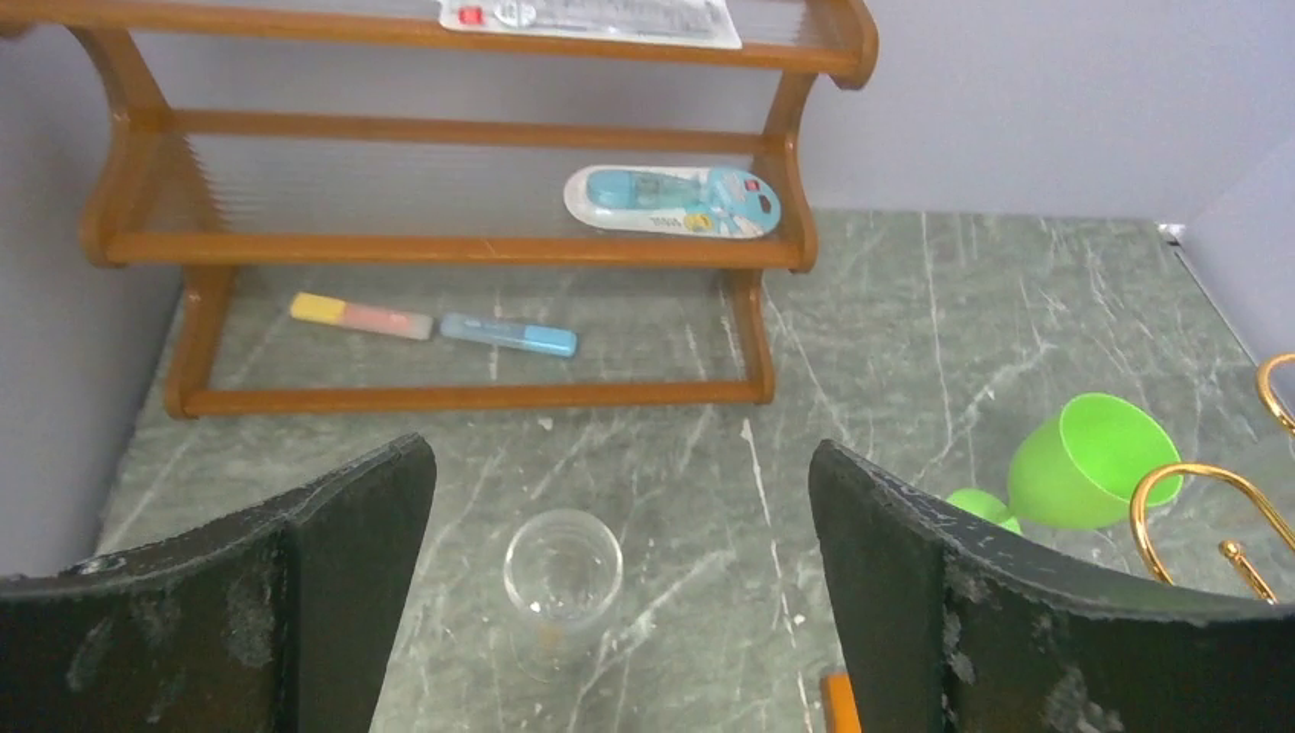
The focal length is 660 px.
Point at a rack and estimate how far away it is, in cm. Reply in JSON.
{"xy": [164, 217], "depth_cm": 44.7}
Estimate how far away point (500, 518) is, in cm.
51.9
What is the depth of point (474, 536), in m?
0.51
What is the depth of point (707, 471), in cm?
56.6
